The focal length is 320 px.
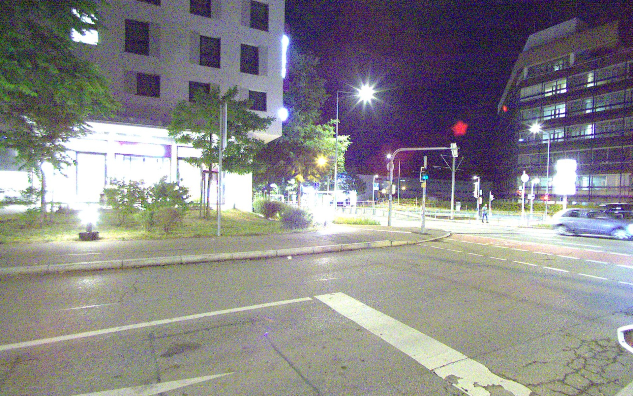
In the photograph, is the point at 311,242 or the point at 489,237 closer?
the point at 311,242

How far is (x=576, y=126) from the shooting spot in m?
51.2

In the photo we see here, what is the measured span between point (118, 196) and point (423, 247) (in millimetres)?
9966

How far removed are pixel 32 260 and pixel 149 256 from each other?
6.07ft

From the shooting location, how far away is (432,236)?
13054mm

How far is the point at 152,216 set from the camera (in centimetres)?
935

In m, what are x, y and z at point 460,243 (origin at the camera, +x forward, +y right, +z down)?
(11.09, 4.82, 1.42)

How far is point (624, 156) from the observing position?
45.6m

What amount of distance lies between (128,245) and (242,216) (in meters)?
8.25

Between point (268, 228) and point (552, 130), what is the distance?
199 ft

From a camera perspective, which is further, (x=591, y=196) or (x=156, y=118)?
(x=591, y=196)

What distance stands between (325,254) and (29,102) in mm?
9100

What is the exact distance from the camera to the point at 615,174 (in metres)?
46.9

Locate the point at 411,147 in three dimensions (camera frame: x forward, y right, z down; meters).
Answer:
(22.96, 6.53, -3.62)

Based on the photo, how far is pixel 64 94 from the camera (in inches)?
288

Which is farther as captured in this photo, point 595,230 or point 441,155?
point 441,155

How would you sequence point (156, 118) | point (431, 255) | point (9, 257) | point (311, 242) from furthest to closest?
point (156, 118), point (311, 242), point (431, 255), point (9, 257)

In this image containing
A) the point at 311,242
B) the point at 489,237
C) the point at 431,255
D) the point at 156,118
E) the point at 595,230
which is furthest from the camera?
the point at 156,118

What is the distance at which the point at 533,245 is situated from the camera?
11016 millimetres

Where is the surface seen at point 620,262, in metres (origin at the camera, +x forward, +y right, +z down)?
(8.34, 7.76, 1.52)

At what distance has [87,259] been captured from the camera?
616 centimetres

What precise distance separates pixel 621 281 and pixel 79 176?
73.0ft

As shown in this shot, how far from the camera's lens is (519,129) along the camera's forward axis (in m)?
58.6
